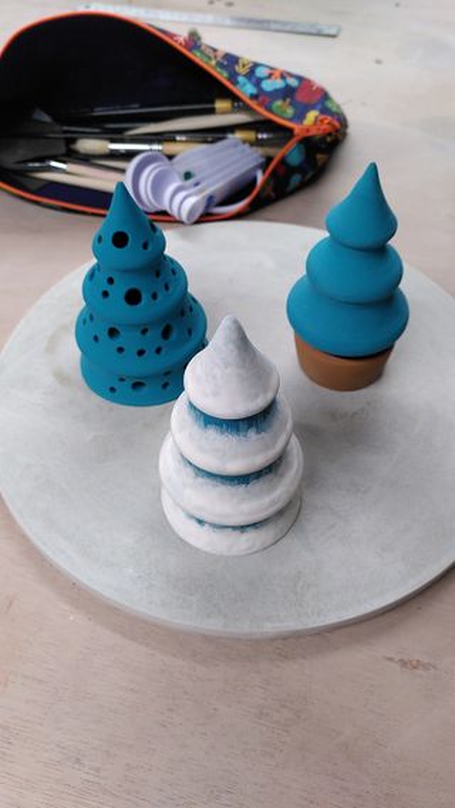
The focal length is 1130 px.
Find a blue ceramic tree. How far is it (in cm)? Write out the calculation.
Pixel: (353, 279)
Opposite edges: (339, 355), (373, 164)
Apparent span = √((373 - 339)² + (355 - 164)²) = 194 px
Actual span ≈ 9.8 cm
Depth = focal length × actual span / apparent span = 1130 × 9.8 / 194 = 57.1 cm
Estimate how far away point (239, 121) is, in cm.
77.7
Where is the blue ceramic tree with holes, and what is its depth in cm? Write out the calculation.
Pixel: (135, 311)
Opposite edges: (121, 183), (144, 405)
Apparent span = √((144 - 121)² + (405 - 183)²) = 223 px
Actual span ≈ 11.5 cm
Depth = focal length × actual span / apparent span = 1130 × 11.5 / 223 = 58.3 cm
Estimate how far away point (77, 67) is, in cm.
77.4
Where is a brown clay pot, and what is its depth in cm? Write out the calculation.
Pixel: (340, 368)
Opposite edges: (299, 362), (381, 372)
Apparent span = √((381 - 299)² + (372 - 362)²) = 83 px
Actual span ≈ 4.4 cm
Depth = focal length × actual span / apparent span = 1130 × 4.4 / 83 = 59.9 cm
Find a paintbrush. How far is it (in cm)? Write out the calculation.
Pixel: (142, 146)
Opposite edges: (71, 146), (282, 146)
Apparent span = 282 - 71 = 211 px
Actual span ≈ 14.3 cm
Depth = focal length × actual span / apparent span = 1130 × 14.3 / 211 = 76.6 cm
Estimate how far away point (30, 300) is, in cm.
67.7
